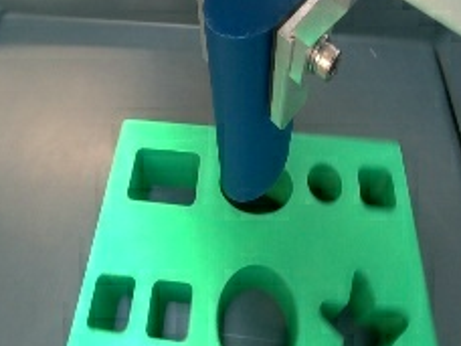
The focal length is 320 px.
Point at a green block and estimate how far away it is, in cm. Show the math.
Position in the image: (340, 262)
Edges: (89, 260), (419, 260)
Span in pixels = 419 - 89 = 330 px
Actual span ≈ 22.9 cm
Depth = focal length * actual span / span in pixels = 320 * 22.9 / 330 = 22.2 cm
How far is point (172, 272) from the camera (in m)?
0.215
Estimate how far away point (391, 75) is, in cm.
35.3
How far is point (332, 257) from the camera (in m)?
0.219
